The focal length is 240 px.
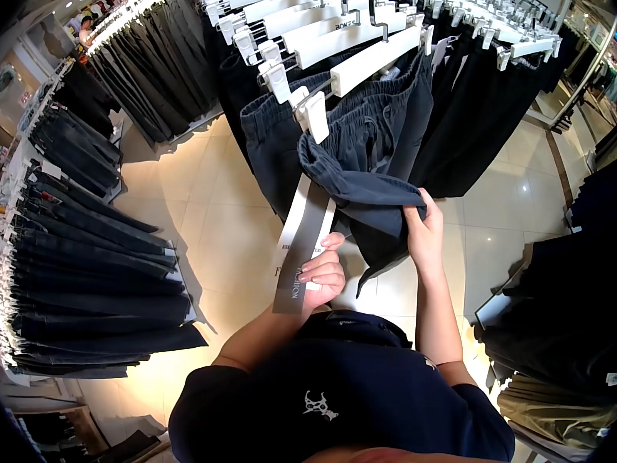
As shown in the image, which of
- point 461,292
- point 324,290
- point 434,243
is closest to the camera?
point 434,243

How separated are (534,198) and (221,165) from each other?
8.103 ft

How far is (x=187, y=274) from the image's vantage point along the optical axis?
1.461 metres

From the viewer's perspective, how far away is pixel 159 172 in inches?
69.80

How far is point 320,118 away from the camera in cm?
21.0

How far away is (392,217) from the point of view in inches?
12.04

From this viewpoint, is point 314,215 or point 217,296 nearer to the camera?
point 314,215

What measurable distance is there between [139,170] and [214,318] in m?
1.589

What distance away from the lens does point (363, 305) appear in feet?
4.244

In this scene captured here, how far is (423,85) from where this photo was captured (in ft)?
1.105

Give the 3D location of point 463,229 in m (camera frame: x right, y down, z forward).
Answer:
(1.016, 0.004, 1.317)

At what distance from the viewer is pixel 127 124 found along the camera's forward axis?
6.416 feet

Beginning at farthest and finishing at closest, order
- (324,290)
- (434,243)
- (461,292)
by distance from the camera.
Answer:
(461,292) → (324,290) → (434,243)

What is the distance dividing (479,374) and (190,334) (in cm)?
187.1

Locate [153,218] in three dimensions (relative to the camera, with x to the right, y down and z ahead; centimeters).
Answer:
(-128.7, -8.6, 166.6)

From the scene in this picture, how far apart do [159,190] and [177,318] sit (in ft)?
3.596

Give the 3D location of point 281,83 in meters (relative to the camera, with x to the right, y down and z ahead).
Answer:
(-0.034, -0.177, 0.244)

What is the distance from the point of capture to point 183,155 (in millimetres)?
1750

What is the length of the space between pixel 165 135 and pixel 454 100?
1.946 m

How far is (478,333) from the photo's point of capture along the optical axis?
1077 millimetres

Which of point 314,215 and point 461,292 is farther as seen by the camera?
point 461,292

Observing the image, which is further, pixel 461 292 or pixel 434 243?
pixel 461 292

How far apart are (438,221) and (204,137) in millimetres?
1944
